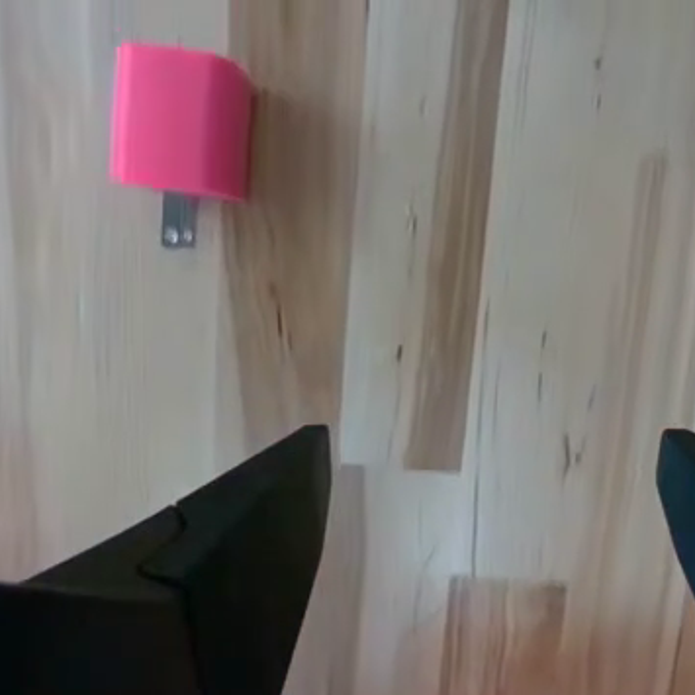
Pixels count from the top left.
which way to nudge the arm for the pink plug, left or right
Reply in plain English.
To grasp the pink plug, the jaws have to slide left.

How much distance separates the camera from the pink plug? Round it. Reply in plain English.
In camera coordinates, the pink plug has a depth of 17 cm.

In the wrist image, what vertical offset does the pink plug have from the end effector's pointing axis? Round it. Reply in plain English.
In the wrist camera image, the vertical offset of the pink plug from the gripper's pointing line is 6 cm up.

